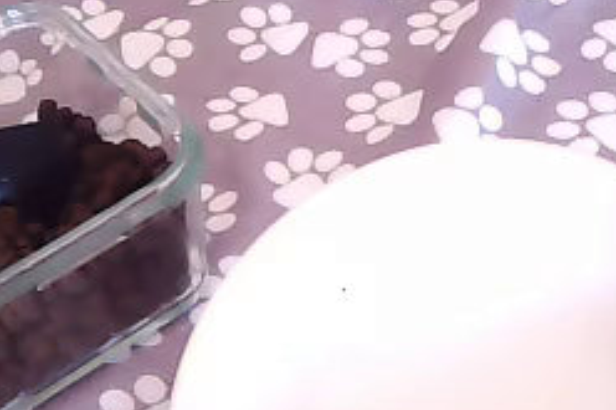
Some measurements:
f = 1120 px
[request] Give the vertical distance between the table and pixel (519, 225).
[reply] around 2.8 inches
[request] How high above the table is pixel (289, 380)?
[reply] around 1.6 inches
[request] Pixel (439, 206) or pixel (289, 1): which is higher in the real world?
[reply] pixel (439, 206)
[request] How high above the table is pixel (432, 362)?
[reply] around 1.6 inches
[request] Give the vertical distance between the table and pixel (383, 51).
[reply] around 0.0 inches
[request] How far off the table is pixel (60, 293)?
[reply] around 1.5 inches
